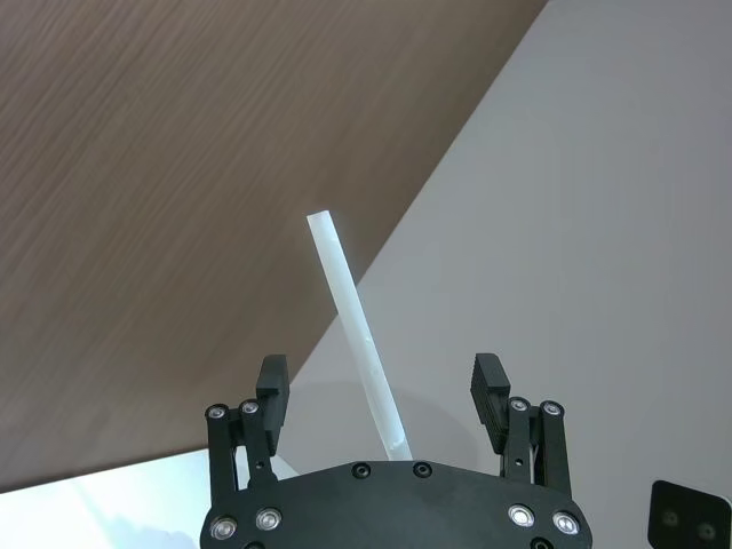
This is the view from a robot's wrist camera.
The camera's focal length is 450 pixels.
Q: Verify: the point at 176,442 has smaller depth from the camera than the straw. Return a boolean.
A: False
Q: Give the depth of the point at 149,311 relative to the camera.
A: Maybe 0.413 meters.
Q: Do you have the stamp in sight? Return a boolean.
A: False
